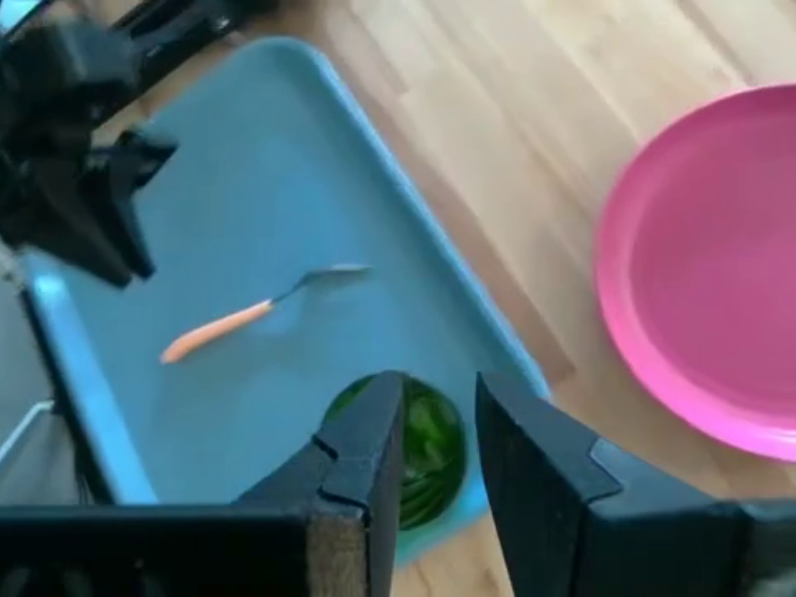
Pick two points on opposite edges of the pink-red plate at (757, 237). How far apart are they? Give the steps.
Actual size ≈ 24.4 cm
Edges: (754, 90), (754, 451)
Apparent size = 451 - 90 = 361 px
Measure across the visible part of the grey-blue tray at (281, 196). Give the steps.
Actual size ≈ 36.6 cm
Edges: (99, 460), (440, 227)
Apparent size = sqrt((440 - 99)^2 + (460 - 227)^2) = 413 px
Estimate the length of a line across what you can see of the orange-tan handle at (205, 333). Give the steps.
Actual size ≈ 11.4 cm
Edges: (161, 357), (270, 300)
Apparent size = sqrt((270 - 161)^2 + (357 - 300)^2) = 123 px
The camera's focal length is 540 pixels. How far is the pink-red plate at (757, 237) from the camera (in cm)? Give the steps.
Depth = focal length * actual size / apparent size = 540 * 24.4 / 361 = 36.5 cm
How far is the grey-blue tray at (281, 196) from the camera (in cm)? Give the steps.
Depth = focal length * actual size / apparent size = 540 * 36.6 / 413 = 47.9 cm
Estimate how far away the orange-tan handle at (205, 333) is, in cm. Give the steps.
Depth = focal length * actual size / apparent size = 540 * 11.4 / 123 = 50.0 cm
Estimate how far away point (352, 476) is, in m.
0.06
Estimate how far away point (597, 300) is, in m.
0.37
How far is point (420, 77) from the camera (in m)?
0.47
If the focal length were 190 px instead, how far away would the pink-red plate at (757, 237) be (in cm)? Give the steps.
Depth = focal length * actual size / apparent size = 190 * 24.4 / 361 = 12.8 cm
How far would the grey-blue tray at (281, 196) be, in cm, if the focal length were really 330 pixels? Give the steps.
Depth = focal length * actual size / apparent size = 330 * 36.6 / 413 = 29.2 cm
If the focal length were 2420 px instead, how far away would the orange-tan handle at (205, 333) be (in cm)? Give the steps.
Depth = focal length * actual size / apparent size = 2420 * 11.4 / 123 = 224.3 cm
